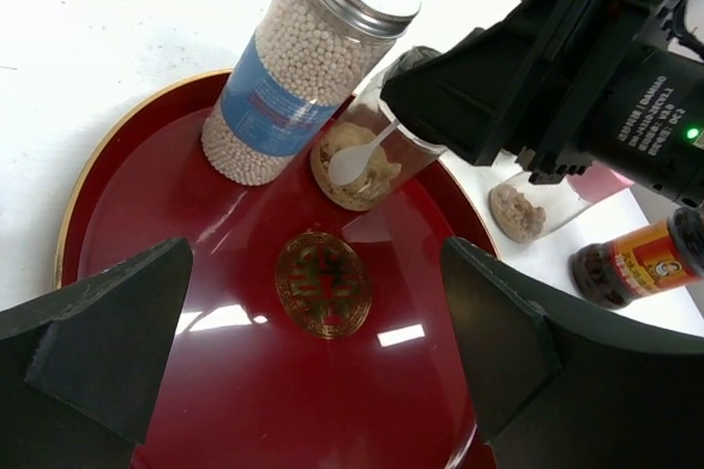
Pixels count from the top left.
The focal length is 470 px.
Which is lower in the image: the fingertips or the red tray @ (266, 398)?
The red tray @ (266, 398)
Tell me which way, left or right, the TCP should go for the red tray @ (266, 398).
Left
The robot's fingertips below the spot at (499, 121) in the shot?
Yes
